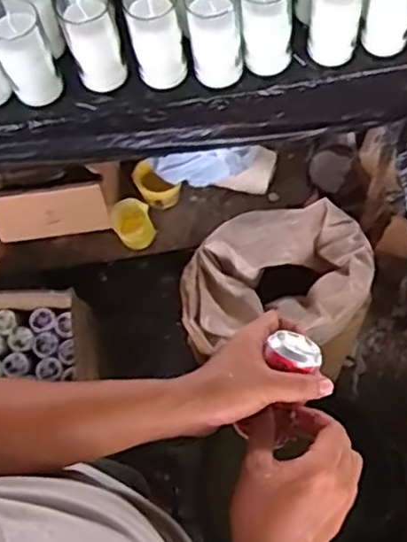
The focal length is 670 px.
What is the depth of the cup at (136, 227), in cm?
131.0
